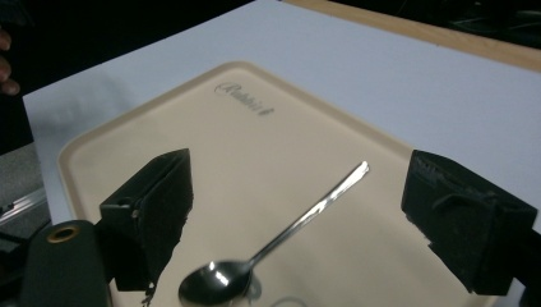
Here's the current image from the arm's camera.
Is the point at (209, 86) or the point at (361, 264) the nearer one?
the point at (361, 264)
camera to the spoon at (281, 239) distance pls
216 millimeters
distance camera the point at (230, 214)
239 millimeters
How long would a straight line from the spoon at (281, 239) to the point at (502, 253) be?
165 millimeters
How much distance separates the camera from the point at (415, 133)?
277 millimeters
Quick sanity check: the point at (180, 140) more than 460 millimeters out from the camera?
no
